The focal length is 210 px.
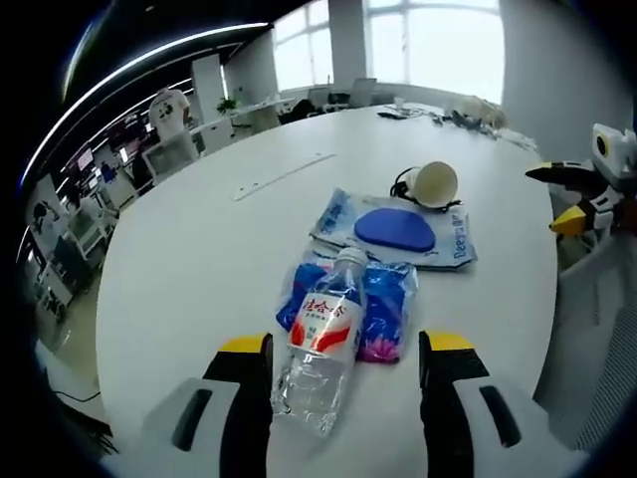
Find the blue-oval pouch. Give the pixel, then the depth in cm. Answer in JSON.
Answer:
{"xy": [398, 231], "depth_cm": 27.6}

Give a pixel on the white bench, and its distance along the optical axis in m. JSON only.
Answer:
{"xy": [189, 269], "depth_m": 0.271}

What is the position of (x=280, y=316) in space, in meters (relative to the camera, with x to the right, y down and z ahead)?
(-0.059, 0.069, 0.193)

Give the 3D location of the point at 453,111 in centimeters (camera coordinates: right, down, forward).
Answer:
(60.6, -71.9, 83.5)

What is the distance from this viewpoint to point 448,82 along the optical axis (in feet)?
5.008

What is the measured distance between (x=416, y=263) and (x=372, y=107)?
1.409 meters

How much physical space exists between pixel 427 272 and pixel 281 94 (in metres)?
4.737

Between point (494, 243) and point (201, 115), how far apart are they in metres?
6.027

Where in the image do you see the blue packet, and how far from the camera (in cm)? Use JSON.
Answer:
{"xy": [383, 314], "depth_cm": 18.7}

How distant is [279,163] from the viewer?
0.523 meters

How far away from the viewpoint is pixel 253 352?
8.4cm

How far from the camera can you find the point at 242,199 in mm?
402

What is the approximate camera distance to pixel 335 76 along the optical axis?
242.1cm

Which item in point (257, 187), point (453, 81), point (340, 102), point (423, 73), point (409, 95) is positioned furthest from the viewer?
point (340, 102)

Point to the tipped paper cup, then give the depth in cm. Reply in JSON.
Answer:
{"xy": [434, 183], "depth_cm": 27.9}

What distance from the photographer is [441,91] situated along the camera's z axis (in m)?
1.648

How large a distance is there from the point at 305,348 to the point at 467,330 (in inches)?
6.54

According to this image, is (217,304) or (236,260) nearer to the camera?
(217,304)

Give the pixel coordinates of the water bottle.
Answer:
(320, 344)

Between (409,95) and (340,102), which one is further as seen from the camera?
(340,102)

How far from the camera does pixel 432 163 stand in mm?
267

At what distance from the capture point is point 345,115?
1.004 meters
